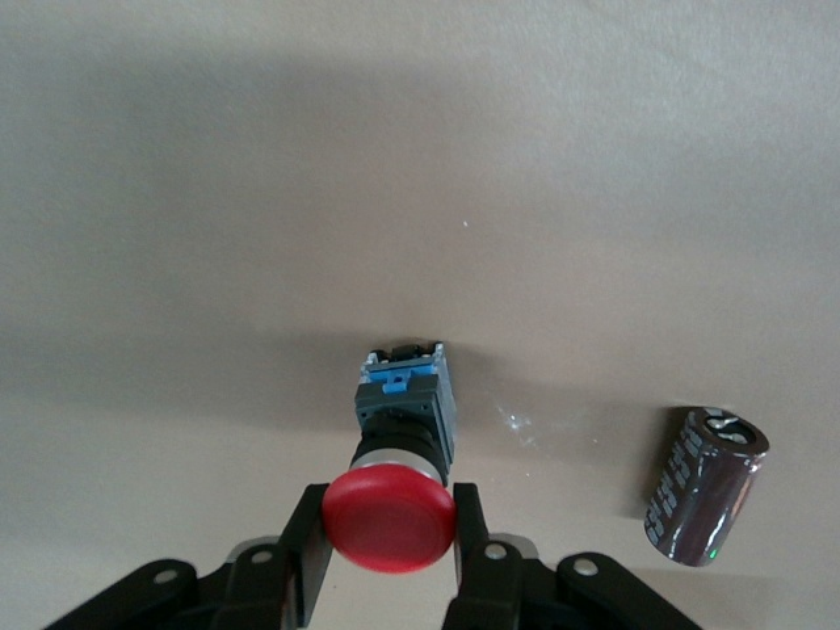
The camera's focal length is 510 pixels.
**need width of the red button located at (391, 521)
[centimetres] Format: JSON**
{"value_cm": 3.6}

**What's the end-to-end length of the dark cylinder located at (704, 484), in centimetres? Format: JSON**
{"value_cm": 6.6}

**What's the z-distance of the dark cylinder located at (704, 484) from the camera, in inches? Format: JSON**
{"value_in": 7.7}

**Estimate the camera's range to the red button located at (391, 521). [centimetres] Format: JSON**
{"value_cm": 13.5}

